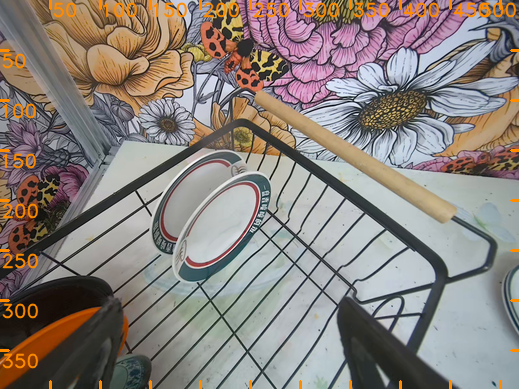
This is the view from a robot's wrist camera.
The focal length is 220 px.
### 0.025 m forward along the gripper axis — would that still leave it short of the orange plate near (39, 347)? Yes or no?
yes

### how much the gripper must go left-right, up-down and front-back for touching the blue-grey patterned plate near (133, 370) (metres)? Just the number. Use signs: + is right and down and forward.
-0.112, 0.206, 0.079

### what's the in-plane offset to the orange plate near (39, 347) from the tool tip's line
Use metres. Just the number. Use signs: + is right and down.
-0.172, 0.123

